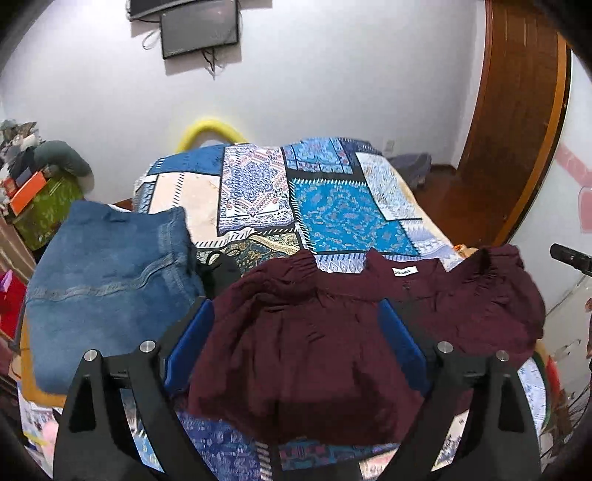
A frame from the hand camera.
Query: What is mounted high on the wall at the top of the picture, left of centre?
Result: It is a dark, flat rectangular panel that looks like a screen, with cables hanging from it.
Query: The blue patchwork quilt seen at x=333, y=207 vs the surface at x=313, y=104: is the first one farther from the camera? Answer in JSON.
Result: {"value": false}
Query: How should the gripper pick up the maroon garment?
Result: Pinch a fold of the fabric gently and lift it slowly so it doesn't snag or drag the cover beneath it.
Query: Check whether the distance from the camera to the surface at x=154, y=211 exceeds 6.9 inches. Answer in JSON.
Result: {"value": true}
Query: Determine whether the surface at x=353, y=133 is located at a distance greater than 100 inches from the camera. Answer in JSON.
Result: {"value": false}
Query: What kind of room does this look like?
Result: A cluttered bedroom
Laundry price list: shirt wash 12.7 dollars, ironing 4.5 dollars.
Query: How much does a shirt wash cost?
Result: 12.7 dollars
